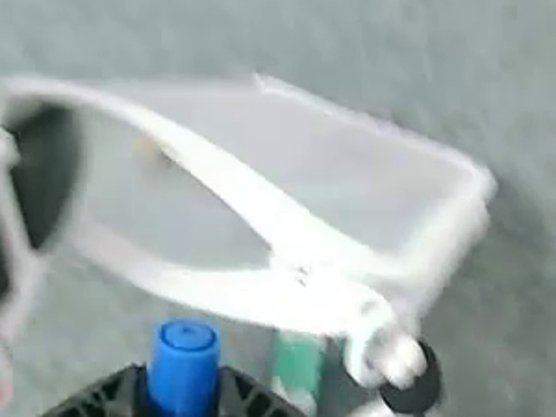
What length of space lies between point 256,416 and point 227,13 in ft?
1.527

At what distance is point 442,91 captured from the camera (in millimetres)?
504

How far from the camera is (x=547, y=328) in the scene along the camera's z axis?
41.2 cm

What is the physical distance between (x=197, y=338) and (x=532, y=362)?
31.1 centimetres

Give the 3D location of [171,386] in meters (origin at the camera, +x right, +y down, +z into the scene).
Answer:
(-0.016, 0.027, 0.124)

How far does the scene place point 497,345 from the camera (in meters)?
0.410

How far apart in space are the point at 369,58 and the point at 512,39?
85 mm

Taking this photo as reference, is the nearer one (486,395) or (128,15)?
(486,395)

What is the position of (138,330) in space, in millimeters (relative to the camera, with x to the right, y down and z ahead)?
(-70, 61, 410)

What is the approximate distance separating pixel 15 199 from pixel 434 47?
1.087 ft

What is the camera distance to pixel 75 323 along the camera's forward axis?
0.423 meters

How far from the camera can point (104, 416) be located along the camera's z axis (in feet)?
0.387

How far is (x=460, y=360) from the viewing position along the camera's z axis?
16.06 inches

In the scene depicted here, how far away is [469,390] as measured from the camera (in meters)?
0.398

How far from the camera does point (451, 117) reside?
0.493 meters

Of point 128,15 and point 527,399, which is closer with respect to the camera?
point 527,399

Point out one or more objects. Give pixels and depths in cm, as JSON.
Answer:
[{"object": "blue-capped pen", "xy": [178, 377], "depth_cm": 12.4}]
